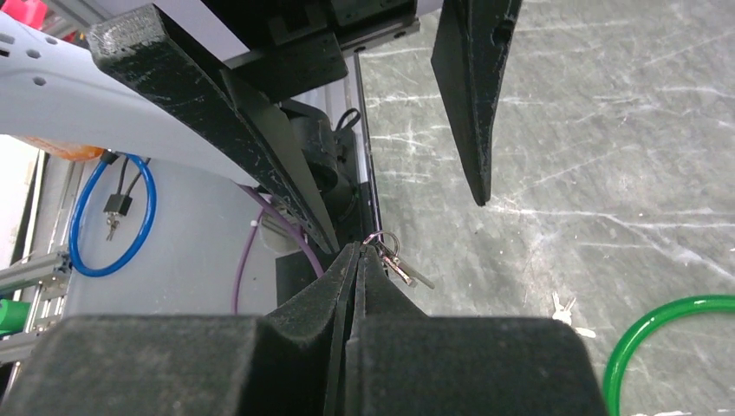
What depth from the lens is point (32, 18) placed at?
937 mm

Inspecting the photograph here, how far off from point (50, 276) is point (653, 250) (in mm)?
787

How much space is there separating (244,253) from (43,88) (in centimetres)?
28.1

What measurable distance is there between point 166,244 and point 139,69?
49.5cm

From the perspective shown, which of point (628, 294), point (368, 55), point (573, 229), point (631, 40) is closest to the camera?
point (628, 294)

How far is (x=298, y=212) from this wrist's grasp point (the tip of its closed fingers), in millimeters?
34

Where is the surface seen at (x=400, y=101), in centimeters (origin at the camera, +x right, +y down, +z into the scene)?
(3.3, -13.4, 48.3)

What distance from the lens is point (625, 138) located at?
366mm

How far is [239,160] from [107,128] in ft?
0.578

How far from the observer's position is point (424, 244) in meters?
0.400

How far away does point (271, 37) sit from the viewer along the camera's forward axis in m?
0.140

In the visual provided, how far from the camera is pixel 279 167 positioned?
147 mm

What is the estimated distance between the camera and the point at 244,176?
0.319 meters

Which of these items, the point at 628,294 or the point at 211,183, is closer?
the point at 628,294

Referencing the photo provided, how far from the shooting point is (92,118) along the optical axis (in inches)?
9.63

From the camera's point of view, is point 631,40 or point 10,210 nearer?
point 631,40

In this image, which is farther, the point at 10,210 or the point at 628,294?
the point at 10,210

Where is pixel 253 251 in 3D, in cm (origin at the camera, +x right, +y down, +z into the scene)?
(-15.1, 5.7, 47.0)

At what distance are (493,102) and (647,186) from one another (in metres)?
0.288

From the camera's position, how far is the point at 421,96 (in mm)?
473

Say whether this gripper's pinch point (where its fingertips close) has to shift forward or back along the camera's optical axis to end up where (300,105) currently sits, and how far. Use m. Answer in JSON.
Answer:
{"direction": "forward", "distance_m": 0.199}

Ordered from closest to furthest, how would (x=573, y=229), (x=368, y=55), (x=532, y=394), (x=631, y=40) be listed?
(x=532, y=394), (x=573, y=229), (x=631, y=40), (x=368, y=55)

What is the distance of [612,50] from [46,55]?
0.499 m

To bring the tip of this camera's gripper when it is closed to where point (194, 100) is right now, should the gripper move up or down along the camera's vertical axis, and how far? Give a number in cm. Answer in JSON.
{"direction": "up", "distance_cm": 5.2}

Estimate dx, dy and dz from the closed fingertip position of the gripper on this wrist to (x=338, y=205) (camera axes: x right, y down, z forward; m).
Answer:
(-0.033, -0.019, 0.264)

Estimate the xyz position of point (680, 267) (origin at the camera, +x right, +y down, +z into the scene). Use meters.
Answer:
(0.257, 0.051, 0.312)

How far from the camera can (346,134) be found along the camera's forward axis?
484 mm
